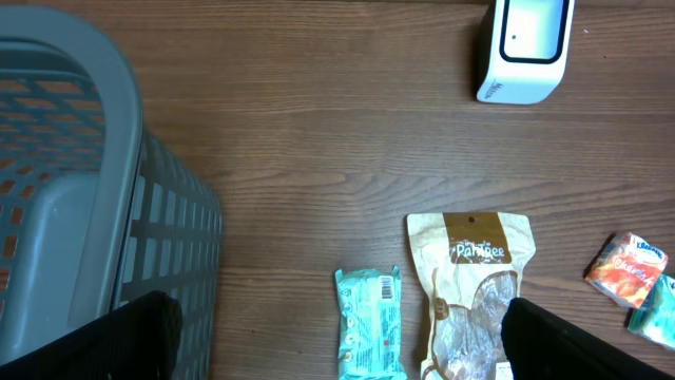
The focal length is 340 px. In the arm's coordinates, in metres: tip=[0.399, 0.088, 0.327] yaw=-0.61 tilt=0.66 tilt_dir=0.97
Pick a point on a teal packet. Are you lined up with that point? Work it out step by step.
Teal packet: pixel (369, 288)
Going straight down, the gripper lands at: (338, 273)
Error right in the image ≈ 0.036 m
Error up in the image ≈ -0.016 m
Image right, in the arm's axes = (cos(yaw), sin(yaw)) = (cos(-0.61), sin(-0.61)) = (0.820, -0.573)
Image up, in the arm's axes = (-sin(yaw), cos(yaw)) = (0.573, 0.820)
Move = error right × image right + error up × image up = 0.036 × (0.820, -0.573) + (-0.016) × (0.573, 0.820) = (0.020, -0.034) m
New position = tip + move = (0.399, 0.088) + (0.020, -0.034) = (0.419, 0.054) m
Distance to move = √(0.020² + (-0.034)²) = 0.039 m
Lined up (within 0.02 m)? 0.039 ≥ 0.02, so no
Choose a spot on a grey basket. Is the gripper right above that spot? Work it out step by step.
Grey basket: pixel (111, 220)
Going straight down, the gripper lands at: (338, 273)
Error right in the image ≈ -0.087 m
Error up in the image ≈ 0.028 m
Image right, in the arm's axes = (cos(yaw), sin(yaw)) = (cos(-0.61), sin(-0.61)) = (0.820, -0.573)
Image up, in the arm's axes = (-sin(yaw), cos(yaw)) = (0.573, 0.820)
Move = error right × image right + error up × image up = -0.087 × (0.820, -0.573) + 0.028 × (0.573, 0.820) = (-0.055, 0.073) m
New position = tip + move = (0.399, 0.088) + (-0.055, 0.073) = (0.344, 0.161) m
Distance to move = √((-0.055)² + 0.073²) = 0.091 m
Lined up (within 0.02 m)? 0.091 ≥ 0.02, so no
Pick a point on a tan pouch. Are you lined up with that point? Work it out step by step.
Tan pouch: pixel (471, 247)
Going straight down, the gripper lands at: (338, 273)
Error right in the image ≈ 0.151 m
Error up in the image ≈ 0.031 m
Image right, in the arm's axes = (cos(yaw), sin(yaw)) = (cos(-0.61), sin(-0.61)) = (0.820, -0.573)
Image up, in the arm's axes = (-sin(yaw), cos(yaw)) = (0.573, 0.820)
Move = error right × image right + error up × image up = 0.151 × (0.820, -0.573) + 0.031 × (0.573, 0.820) = (0.142, -0.061) m
New position = tip + move = (0.399, 0.088) + (0.142, -0.061) = (0.541, 0.027) m
Distance to move = √(0.142² + (-0.061)²) = 0.155 m
Lined up (within 0.02 m)? 0.155 ≥ 0.02, so no
